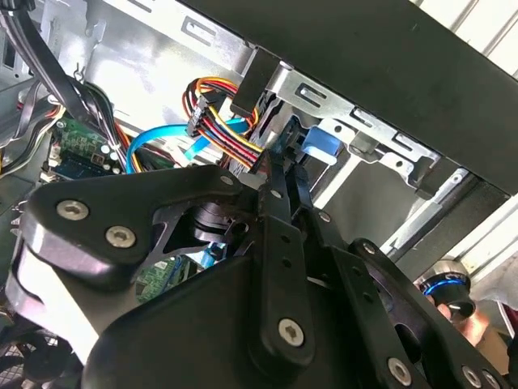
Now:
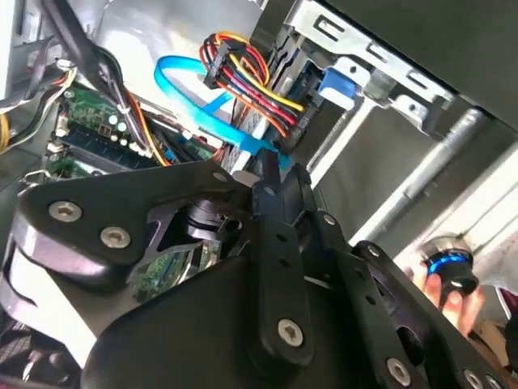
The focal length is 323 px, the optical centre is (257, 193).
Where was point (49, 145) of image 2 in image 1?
[42, 174]
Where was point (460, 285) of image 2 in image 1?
[458, 307]
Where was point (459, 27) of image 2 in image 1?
[442, 96]
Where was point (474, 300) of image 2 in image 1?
[475, 323]
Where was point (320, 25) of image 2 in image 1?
[301, 92]
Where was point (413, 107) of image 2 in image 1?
[399, 163]
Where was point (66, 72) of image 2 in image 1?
[58, 106]
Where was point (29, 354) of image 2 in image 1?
[22, 382]
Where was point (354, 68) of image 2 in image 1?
[338, 127]
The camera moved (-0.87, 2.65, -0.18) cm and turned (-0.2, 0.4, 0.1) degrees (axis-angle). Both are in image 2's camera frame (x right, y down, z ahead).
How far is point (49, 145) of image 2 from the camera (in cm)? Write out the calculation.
In image 1: (42, 174)
Lens distortion: small
Without the rotation = (42, 174) rotated by (0.2, -0.4, -0.1) degrees = (39, 173)
Parallax in y = 173 - 145 = 28 px
Pixels from centre = 173 - 193 = -20 px
Depth = (focal length · move down - pixels from centre · move ahead) / parallax = (323 · 2.65 - (-20) · (-0.18)) / 28 = (855.95 - 3.6) / 28 = 852.35 / 28 = 30.4 cm
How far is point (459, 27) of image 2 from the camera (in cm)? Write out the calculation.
In image 1: (442, 96)
Lens distortion: small
Without the rotation = (442, 96) rotated by (0.2, -0.4, -0.1) degrees = (439, 95)
Parallax in y = 95 - 27 = 68 px
Pixels from centre = 95 - 193 = -98 px
Depth = (focal length · move down - pixels from centre · move ahead) / parallax = (323 · 2.65 - (-98) · (-0.18)) / 68 = (855.95 - 17.64) / 68 = 838.31 / 68 = 12.3 cm
